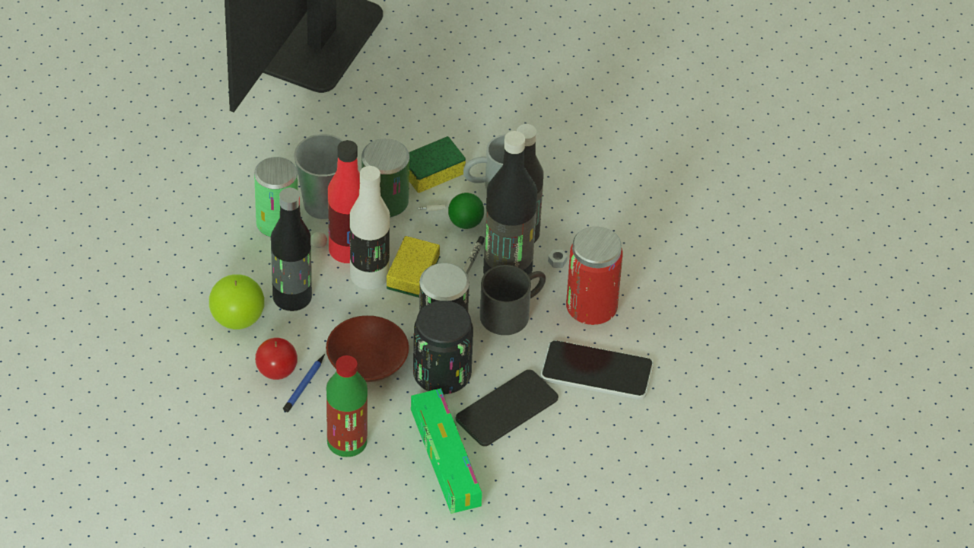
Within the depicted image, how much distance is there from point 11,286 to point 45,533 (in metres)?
0.468

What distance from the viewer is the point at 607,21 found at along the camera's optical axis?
5.227 m

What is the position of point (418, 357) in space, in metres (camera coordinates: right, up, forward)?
(-0.102, -0.123, 4.667)

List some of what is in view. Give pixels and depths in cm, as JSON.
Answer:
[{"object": "cup", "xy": [316, 171], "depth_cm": 493.5}, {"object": "nut", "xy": [557, 262], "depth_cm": 486.7}]

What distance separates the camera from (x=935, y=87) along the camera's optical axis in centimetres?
515.2

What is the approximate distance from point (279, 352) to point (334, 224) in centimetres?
24.4

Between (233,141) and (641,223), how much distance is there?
665 mm

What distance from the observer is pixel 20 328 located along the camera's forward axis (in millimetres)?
4768

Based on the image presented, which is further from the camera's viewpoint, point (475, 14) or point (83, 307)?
point (475, 14)

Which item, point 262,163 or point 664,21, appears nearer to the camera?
point 262,163

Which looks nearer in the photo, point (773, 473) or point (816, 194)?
point (773, 473)

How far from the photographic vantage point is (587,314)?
4.781 meters

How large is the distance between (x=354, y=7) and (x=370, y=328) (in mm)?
690

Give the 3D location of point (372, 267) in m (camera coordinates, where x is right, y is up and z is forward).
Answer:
(-0.174, 0.010, 4.799)

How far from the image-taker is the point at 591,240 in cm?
471.9

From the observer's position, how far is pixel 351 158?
4713 millimetres

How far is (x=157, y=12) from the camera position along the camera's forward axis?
5.209m

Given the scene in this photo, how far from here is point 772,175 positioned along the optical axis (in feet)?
16.455
